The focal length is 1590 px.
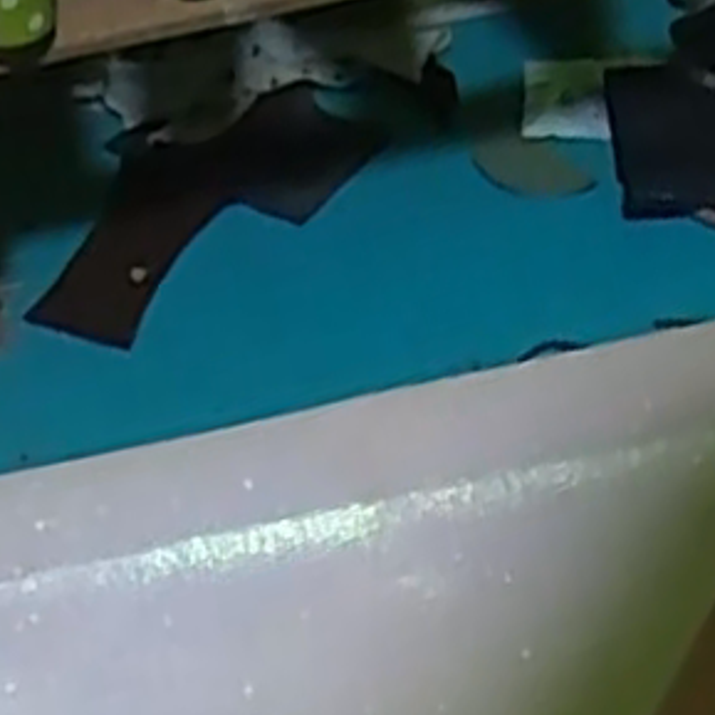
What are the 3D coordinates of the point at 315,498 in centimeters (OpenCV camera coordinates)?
(-1.6, 5.5, 62.5)

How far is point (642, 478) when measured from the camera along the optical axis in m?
0.610

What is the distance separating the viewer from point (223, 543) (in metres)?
0.615

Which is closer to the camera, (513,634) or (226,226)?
(513,634)

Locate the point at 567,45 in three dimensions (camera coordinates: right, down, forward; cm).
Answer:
(13.7, -20.2, 101.7)

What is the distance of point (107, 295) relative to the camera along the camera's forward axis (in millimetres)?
916

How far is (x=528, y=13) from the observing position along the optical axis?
103.4cm

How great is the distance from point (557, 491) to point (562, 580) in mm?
37

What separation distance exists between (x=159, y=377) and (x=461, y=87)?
0.272 m

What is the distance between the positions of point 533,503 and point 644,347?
8.8 centimetres

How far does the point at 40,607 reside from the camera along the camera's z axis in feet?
1.981

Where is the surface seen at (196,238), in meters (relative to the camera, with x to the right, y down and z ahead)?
(-0.094, -0.070, 0.933)

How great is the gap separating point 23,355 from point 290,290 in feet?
0.497

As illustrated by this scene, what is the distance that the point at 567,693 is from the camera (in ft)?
1.905

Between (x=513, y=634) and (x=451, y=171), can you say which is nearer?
(x=513, y=634)

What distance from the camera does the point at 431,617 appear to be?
23.23 inches

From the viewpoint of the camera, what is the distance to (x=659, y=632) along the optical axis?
0.587 m

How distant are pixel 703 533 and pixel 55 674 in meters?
0.244

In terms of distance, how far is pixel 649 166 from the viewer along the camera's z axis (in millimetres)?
886

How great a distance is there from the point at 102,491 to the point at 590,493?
19.0 cm
